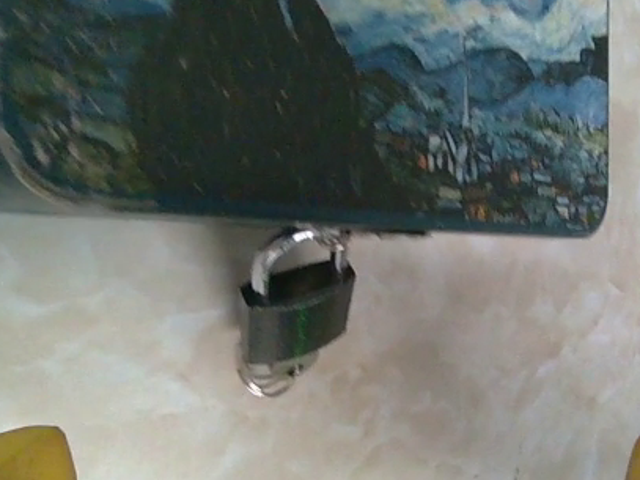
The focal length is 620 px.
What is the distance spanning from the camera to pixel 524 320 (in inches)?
11.49

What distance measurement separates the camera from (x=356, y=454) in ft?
0.73

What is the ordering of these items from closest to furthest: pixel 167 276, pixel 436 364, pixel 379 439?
pixel 167 276
pixel 379 439
pixel 436 364

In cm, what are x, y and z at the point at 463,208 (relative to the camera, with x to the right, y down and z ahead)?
(3.4, -0.7, 14.5)

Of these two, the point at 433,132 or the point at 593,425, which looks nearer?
the point at 433,132

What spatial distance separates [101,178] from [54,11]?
0.95 inches

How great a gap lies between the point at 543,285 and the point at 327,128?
219mm

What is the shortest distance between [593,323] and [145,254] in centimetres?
25.9

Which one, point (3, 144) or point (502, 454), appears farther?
point (502, 454)

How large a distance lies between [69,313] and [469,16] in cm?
12.5

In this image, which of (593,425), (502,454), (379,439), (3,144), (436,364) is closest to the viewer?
(3,144)

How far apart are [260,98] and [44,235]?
0.263ft

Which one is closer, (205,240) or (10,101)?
(10,101)

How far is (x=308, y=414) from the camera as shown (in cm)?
21.0

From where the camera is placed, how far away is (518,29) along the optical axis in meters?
0.16

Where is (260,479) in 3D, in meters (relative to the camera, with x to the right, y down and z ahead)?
(-0.019, 0.076, 0.198)

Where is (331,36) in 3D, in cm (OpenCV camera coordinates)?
(0.2, -3.9, 12.0)

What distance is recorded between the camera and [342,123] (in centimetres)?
12.1

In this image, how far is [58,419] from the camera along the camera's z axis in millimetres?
160

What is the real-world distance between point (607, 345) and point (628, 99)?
148mm

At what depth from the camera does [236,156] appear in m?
0.11

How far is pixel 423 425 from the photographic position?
24.7 cm

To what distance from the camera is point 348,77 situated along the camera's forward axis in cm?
12.2
